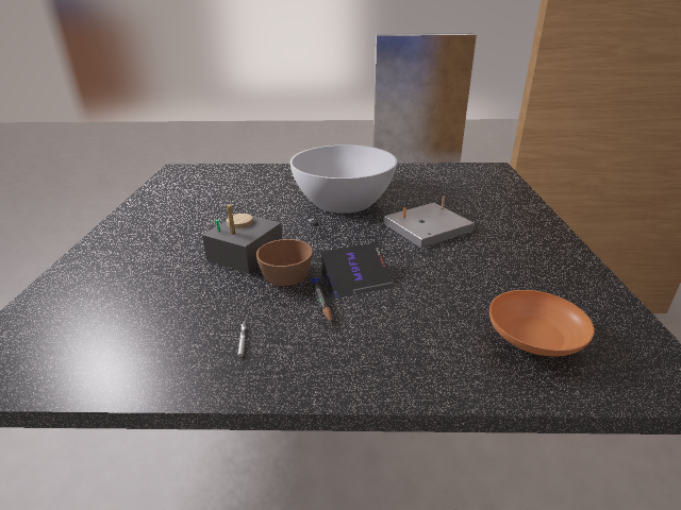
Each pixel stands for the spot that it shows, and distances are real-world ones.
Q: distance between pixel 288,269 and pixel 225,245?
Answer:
approximately 0.147 metres
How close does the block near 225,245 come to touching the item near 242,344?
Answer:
approximately 0.150 metres
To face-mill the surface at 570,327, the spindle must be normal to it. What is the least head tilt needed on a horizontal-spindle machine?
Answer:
approximately 56°
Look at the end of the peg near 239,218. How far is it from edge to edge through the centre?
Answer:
approximately 0.050 metres
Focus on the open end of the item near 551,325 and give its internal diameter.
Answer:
approximately 0.138 metres
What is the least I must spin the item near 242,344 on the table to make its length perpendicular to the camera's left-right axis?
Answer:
approximately 6°
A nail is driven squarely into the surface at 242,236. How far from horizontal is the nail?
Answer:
approximately 90°
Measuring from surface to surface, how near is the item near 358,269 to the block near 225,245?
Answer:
approximately 0.122 metres
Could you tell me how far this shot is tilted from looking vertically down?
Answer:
approximately 60°
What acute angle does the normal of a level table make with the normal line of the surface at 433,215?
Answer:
approximately 0°
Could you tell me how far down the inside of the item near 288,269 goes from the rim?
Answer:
approximately 0.044 metres
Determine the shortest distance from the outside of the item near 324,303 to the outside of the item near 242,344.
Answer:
approximately 0.119 metres
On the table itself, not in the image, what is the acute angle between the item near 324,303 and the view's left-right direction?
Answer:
approximately 76°
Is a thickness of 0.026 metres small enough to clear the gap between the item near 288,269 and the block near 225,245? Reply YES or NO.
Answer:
NO
